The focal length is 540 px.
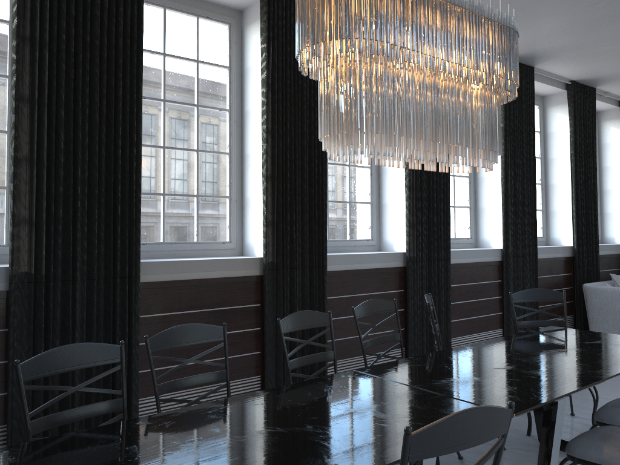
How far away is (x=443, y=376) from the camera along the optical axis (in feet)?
8.41

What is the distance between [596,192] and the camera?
706 centimetres

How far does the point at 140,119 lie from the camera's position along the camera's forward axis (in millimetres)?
3386

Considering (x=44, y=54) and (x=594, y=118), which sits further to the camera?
(x=594, y=118)

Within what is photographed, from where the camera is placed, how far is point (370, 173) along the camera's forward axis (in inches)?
203

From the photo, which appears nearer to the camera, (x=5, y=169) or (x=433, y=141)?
(x=433, y=141)

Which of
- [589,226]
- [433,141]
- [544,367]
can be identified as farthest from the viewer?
[589,226]

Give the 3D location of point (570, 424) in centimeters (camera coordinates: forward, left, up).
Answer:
(386, -187, -154)

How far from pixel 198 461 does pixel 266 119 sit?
2.74 meters

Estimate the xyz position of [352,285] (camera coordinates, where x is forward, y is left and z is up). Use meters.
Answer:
(4.52, -0.36, -0.63)

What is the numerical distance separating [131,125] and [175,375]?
165cm

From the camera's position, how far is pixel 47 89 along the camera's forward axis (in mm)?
3103

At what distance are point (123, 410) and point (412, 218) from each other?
3.32m

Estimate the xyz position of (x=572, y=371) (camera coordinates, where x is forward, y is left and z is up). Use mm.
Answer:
(2635, -1289, -788)

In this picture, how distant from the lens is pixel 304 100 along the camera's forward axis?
4.17 metres

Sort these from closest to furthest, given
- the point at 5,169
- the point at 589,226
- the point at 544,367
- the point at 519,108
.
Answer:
the point at 544,367
the point at 5,169
the point at 519,108
the point at 589,226

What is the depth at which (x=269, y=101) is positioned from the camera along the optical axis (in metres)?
4.00

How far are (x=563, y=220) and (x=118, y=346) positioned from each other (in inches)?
245

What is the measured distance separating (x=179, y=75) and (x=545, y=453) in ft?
11.0

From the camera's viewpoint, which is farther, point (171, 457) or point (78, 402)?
point (78, 402)

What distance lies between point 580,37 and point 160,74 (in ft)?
13.3

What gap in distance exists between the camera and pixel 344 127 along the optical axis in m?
2.08

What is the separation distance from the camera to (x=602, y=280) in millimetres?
7247
